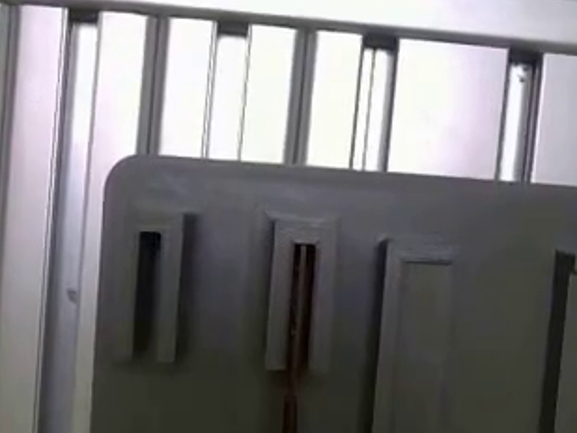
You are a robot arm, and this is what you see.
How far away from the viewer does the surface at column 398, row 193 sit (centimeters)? About 19.1 cm.
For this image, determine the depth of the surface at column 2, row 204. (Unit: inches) Its depth is about 7.8 in.
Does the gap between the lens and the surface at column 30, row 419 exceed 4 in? Yes
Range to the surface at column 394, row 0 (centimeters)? Roughly 20.1 cm.
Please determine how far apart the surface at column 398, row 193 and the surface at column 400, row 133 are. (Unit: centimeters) I get 1.9 cm.
